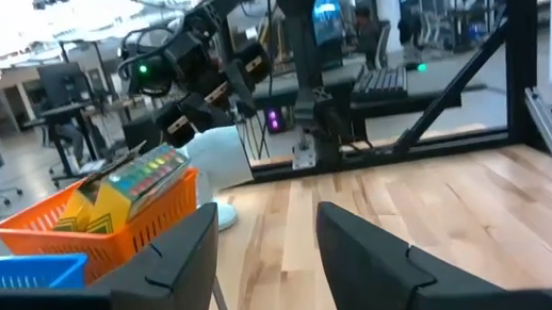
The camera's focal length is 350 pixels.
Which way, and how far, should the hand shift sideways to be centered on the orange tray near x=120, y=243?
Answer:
left 8.7 cm
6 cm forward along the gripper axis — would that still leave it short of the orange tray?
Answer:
yep
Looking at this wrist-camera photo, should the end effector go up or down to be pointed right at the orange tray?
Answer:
down
